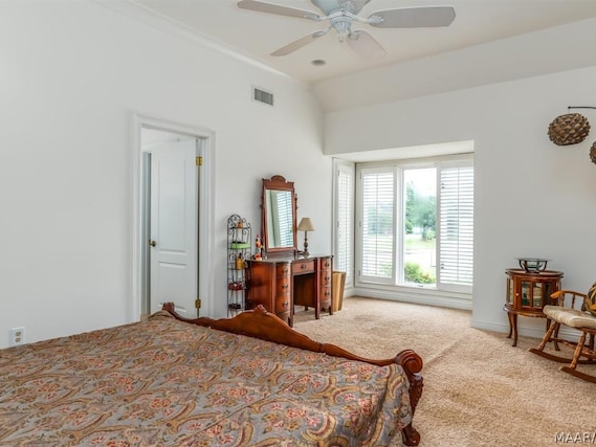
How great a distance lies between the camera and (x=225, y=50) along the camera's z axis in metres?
4.48

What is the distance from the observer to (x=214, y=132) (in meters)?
4.42

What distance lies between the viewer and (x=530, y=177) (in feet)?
15.0

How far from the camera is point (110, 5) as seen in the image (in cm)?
345

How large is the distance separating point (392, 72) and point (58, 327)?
4.46m

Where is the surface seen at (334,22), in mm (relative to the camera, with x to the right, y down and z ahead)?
(253, -1391, 2869)

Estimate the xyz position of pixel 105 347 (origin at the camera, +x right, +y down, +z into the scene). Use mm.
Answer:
(-1016, 652, 2160)

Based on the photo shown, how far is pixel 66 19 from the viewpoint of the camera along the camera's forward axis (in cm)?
320

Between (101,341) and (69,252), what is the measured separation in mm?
1273

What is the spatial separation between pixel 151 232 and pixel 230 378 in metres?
3.55

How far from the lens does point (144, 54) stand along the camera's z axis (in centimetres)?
374

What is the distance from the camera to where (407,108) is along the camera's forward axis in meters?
5.41

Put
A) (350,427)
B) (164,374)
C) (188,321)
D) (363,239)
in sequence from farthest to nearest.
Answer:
1. (363,239)
2. (188,321)
3. (164,374)
4. (350,427)

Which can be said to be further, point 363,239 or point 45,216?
point 363,239

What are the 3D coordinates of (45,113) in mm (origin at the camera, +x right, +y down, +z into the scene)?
(-1906, -830, 3082)

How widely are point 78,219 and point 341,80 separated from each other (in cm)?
374

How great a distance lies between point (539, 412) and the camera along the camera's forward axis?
8.83ft

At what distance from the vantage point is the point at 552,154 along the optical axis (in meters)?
4.43

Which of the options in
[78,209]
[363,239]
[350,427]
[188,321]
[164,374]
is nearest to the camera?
[350,427]

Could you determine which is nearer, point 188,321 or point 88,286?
point 188,321

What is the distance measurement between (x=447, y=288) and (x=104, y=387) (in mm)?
5232

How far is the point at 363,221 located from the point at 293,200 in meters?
1.81
